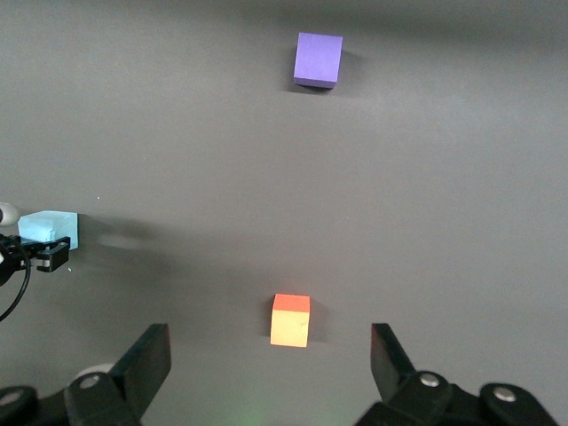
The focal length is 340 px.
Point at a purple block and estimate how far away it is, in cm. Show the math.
Location: (318, 53)
Endpoints: (296, 57), (339, 63)
Apparent size = sqrt((339 - 296)^2 + (63 - 57)^2) = 43 px
Real size ≈ 6.0 cm
Distance from the camera = focal length * real size / apparent size = 340 * 6.0 / 43 = 47.4 cm
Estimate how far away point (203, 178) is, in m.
0.578
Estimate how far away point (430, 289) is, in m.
0.594
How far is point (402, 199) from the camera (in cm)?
56.6
